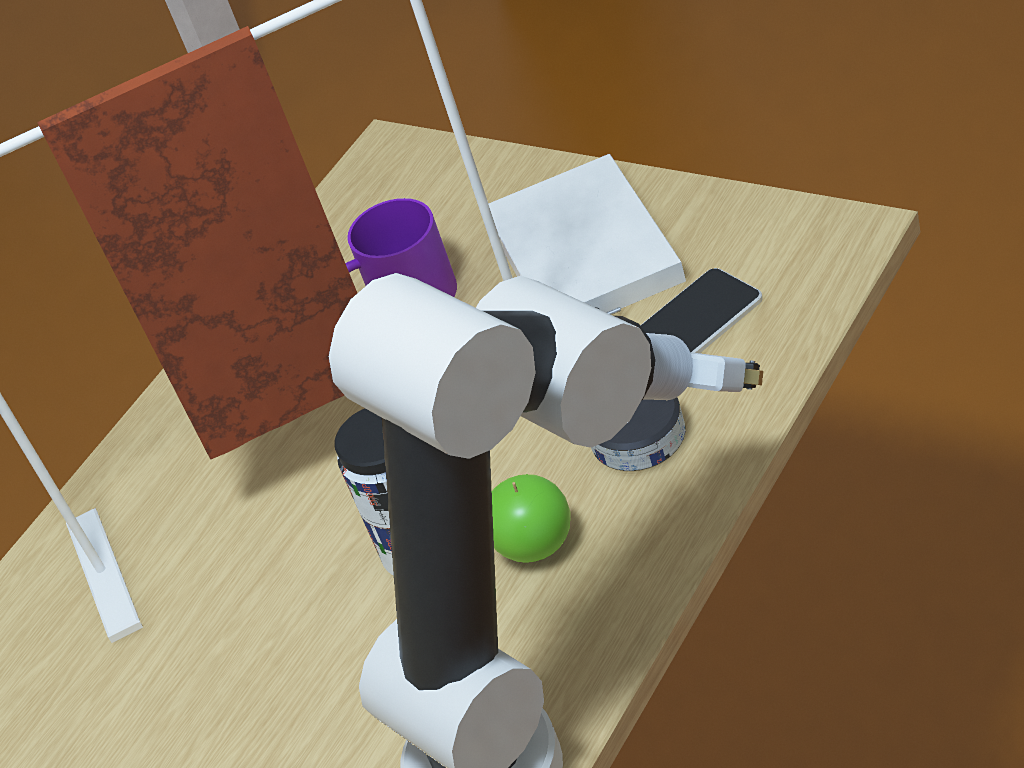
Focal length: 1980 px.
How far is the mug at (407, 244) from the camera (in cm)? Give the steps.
Physical span ≈ 9.6 cm
Endpoints: (347, 237), (444, 249)
Span in the image = √((444 − 347)² + (249 − 237)²) = 98 px
Distance = focal length × physical span ÷ span in the image = 1980 × 9.6 ÷ 98 = 194.0 cm
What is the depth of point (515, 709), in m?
1.43
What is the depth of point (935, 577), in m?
2.58
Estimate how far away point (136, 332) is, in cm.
333.8
